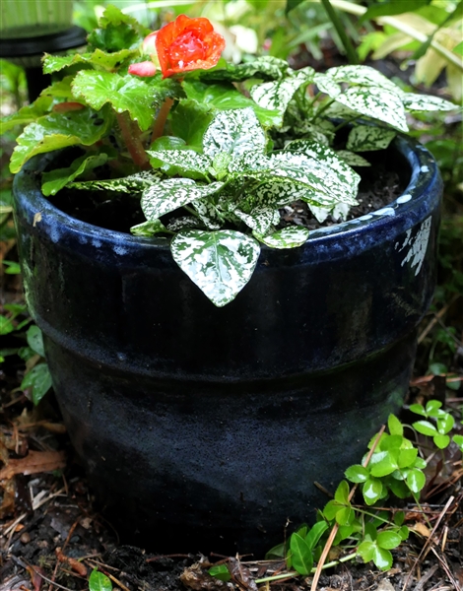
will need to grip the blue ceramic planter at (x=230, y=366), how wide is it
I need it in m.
0.317 meters.
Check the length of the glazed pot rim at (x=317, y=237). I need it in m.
0.300 meters.
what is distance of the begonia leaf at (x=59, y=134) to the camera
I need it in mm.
686 millimeters.
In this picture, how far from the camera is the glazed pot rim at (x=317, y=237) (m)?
0.627 meters.
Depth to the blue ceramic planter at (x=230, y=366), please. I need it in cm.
63.4 centimeters.
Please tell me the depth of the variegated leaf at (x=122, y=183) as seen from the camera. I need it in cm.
65.8 centimeters.
